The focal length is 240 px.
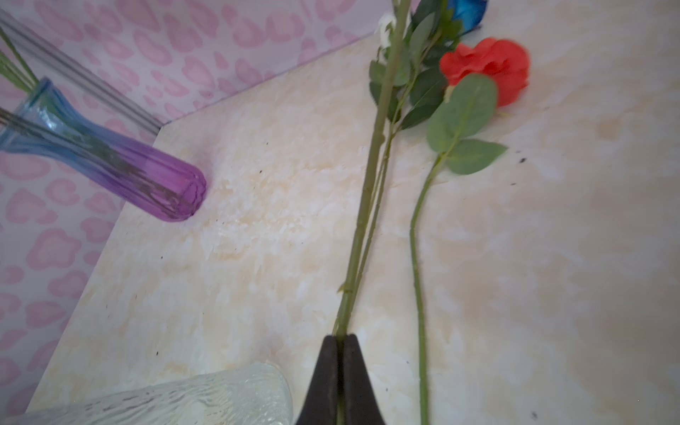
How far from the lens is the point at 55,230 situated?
552 millimetres

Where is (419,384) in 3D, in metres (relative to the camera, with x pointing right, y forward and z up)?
(0.065, 0.190, -0.127)

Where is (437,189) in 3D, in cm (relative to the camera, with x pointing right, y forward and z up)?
(10.1, 24.3, 2.3)

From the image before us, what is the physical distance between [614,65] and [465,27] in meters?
0.14

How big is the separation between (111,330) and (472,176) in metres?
0.60

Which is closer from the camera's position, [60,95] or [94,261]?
[60,95]

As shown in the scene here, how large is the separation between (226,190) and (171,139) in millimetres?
343

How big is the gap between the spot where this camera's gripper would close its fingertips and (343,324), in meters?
0.01

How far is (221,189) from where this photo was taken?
422 mm

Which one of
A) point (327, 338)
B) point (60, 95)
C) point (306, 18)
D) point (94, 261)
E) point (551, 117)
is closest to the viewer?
point (327, 338)

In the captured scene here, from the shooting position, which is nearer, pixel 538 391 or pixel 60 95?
pixel 538 391

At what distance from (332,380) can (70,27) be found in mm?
809

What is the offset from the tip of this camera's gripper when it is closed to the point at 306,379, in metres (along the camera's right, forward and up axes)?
(-0.029, 0.137, -0.100)

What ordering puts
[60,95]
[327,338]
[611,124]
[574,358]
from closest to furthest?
[327,338] < [574,358] < [611,124] < [60,95]

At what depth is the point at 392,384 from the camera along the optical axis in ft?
0.65

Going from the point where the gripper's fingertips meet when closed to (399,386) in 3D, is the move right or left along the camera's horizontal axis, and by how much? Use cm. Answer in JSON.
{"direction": "right", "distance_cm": 5.1}

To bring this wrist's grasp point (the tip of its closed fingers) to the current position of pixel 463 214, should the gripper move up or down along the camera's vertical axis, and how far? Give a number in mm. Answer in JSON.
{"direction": "up", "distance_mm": 50}

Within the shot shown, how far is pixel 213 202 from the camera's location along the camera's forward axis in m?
0.42

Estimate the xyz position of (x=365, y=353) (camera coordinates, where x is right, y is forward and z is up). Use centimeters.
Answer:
(2.5, 21.6, -11.9)

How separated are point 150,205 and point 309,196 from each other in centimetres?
28.3

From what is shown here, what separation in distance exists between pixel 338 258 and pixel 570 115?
25.1cm

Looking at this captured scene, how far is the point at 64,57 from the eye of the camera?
21.90 inches

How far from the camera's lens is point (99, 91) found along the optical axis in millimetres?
609

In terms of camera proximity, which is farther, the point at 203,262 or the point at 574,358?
the point at 203,262

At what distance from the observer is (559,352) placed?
16.1 cm

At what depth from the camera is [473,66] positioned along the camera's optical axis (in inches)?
8.51

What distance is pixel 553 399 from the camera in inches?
6.09
